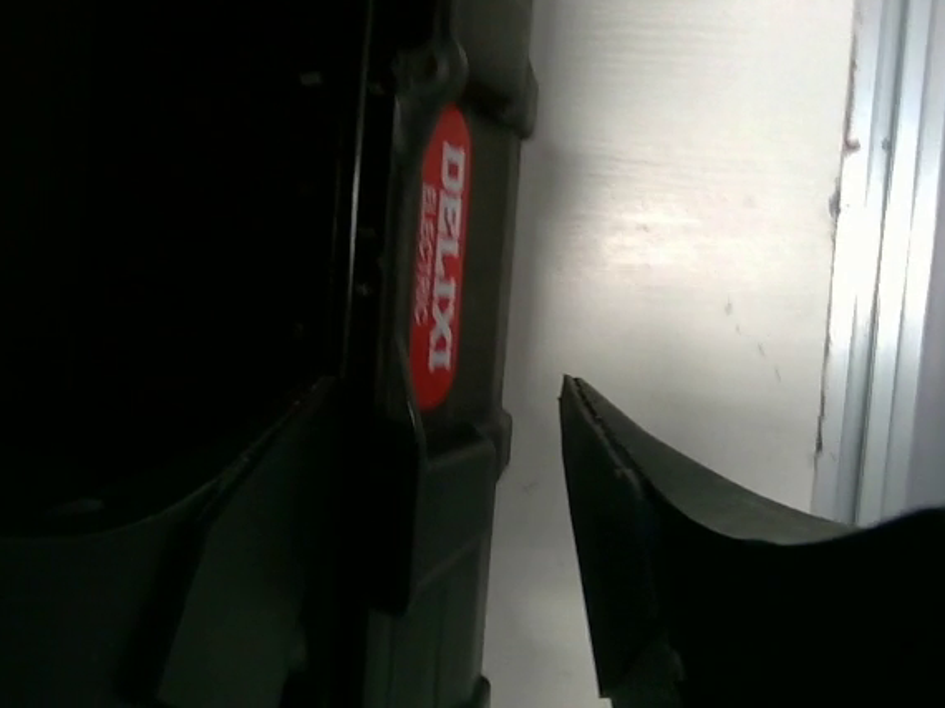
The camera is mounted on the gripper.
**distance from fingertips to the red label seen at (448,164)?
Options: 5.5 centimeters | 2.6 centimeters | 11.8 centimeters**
5.5 centimeters

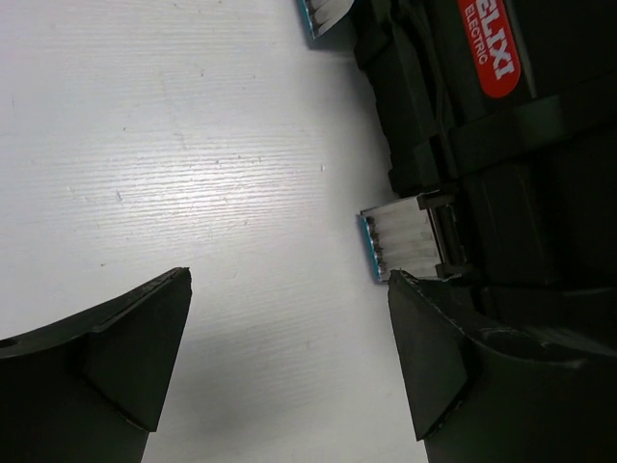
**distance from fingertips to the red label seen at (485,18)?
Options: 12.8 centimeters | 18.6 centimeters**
18.6 centimeters

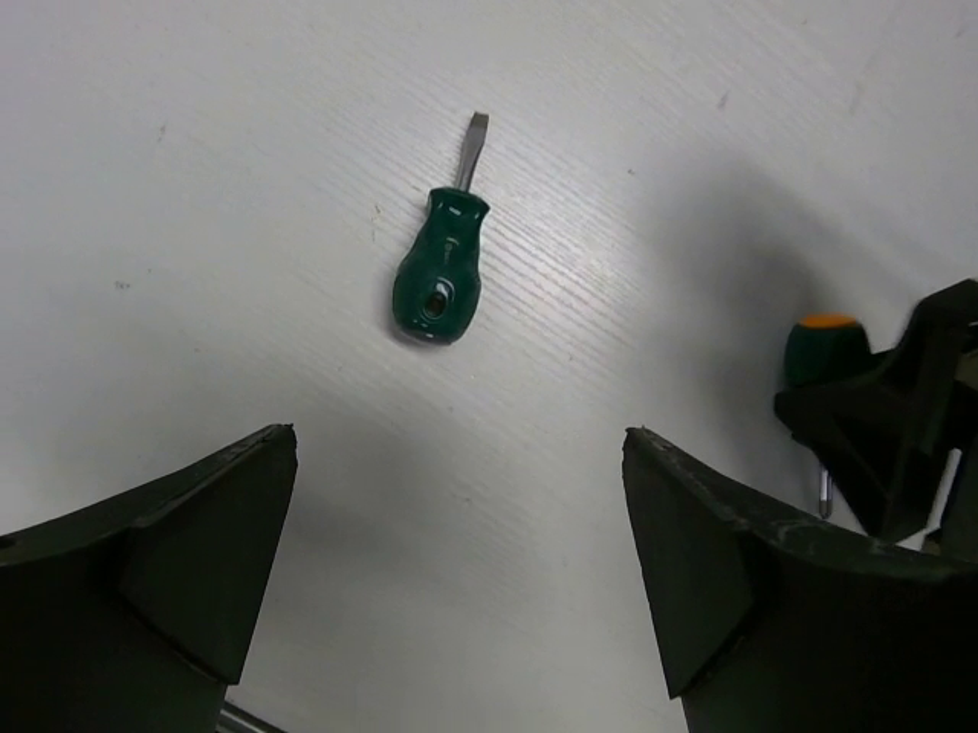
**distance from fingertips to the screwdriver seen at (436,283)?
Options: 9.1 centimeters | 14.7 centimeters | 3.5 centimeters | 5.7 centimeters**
9.1 centimeters

